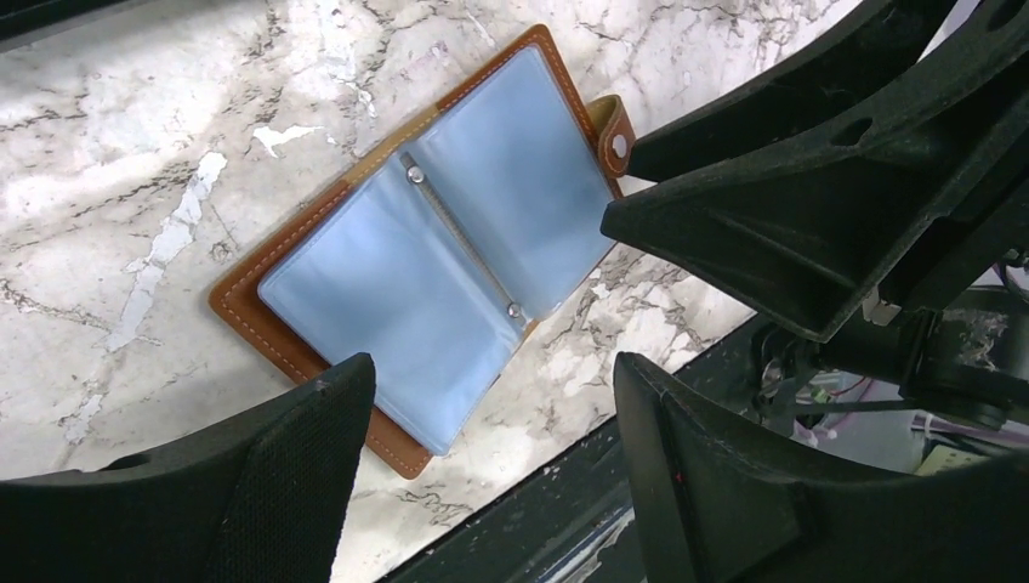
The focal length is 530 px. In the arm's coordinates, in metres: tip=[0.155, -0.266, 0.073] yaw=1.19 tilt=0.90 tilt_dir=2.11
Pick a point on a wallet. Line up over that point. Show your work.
Wallet: pixel (416, 272)
Going straight down, the gripper lands at: (405, 324)
Error right in the picture ~ 0.006 m
Error up in the picture ~ 0.018 m
Picture right, in the arm's axes = (cos(yaw), sin(yaw)) = (cos(1.19), sin(1.19)) = (0.372, 0.928)
Picture up, in the arm's axes = (-sin(yaw), cos(yaw)) = (-0.928, 0.372)
Move = error right * picture right + error up * picture up = 0.006 * (0.372, 0.928) + 0.018 * (-0.928, 0.372) = (-0.014, 0.012) m
New position = tip + move = (0.155, -0.266) + (-0.014, 0.012) = (0.141, -0.254) m
Length of the move = sqrt((-0.014)**2 + 0.012**2) = 0.018 m
Lined up to begin with (within 0.02 m)? 0.018 < 0.02, so yes
